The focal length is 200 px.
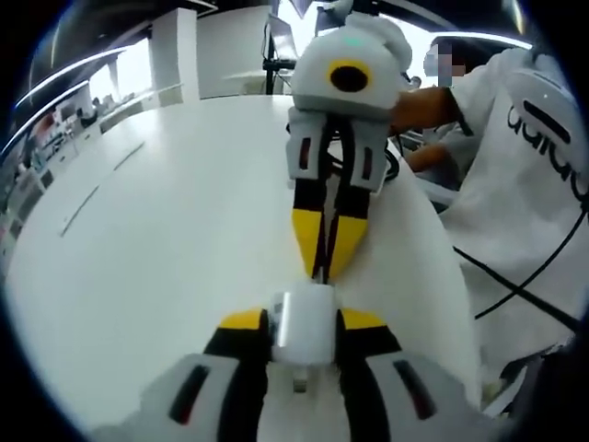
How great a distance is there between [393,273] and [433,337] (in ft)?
0.230

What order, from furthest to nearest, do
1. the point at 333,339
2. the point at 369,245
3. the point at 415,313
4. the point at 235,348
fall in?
the point at 369,245, the point at 415,313, the point at 333,339, the point at 235,348

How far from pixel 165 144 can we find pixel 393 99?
41.1cm

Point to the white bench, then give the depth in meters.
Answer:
[166, 239], 0.158 meters

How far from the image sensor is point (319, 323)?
0.295ft

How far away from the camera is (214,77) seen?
3.468 m

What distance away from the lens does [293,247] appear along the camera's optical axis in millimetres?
165

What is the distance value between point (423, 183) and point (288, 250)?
43.8 cm

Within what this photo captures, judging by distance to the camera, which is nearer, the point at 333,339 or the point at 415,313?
the point at 333,339

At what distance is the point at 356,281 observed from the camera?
14.6 cm

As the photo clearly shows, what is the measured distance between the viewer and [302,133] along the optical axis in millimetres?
137

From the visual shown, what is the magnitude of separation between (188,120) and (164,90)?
135.25 inches

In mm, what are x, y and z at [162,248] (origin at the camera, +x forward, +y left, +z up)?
(151, 130, -27)

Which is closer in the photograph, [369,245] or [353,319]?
[353,319]

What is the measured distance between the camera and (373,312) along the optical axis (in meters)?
0.127

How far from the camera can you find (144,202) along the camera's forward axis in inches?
7.56

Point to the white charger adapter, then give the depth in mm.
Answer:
(302, 327), 88 mm

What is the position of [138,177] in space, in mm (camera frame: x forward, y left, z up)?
(230, 261, 70)

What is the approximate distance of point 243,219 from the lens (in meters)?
0.183
